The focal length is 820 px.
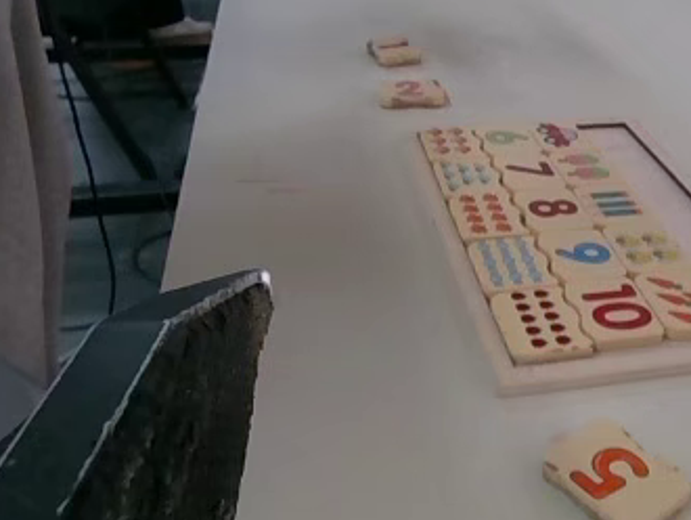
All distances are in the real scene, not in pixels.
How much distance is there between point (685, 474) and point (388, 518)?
81mm

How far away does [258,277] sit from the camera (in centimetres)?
10.3

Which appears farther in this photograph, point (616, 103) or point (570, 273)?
point (616, 103)

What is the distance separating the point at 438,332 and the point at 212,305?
0.649 feet

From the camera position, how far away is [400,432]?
24.0cm

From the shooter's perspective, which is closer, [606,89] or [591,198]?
[591,198]

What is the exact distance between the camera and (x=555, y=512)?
0.694ft

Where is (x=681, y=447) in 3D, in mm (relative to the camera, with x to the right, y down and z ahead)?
(97, 55, 228)

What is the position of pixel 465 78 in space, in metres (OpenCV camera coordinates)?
(0.071, -0.108, 0.482)

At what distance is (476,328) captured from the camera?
27.9cm

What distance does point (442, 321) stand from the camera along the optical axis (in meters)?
0.284

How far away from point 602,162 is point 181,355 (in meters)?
0.329

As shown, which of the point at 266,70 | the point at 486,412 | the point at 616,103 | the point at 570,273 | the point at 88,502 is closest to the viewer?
the point at 88,502

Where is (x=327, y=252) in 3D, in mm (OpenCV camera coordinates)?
(-7, -3, 325)

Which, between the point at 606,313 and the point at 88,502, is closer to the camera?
the point at 88,502

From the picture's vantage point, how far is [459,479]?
0.734ft

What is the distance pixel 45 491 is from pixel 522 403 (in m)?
0.203

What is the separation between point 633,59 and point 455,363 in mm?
325

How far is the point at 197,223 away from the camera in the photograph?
349 millimetres

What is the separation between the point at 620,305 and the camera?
0.279 m

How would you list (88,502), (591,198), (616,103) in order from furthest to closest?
1. (616,103)
2. (591,198)
3. (88,502)

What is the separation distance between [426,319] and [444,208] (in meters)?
0.077

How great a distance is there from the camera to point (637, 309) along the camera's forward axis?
276 millimetres
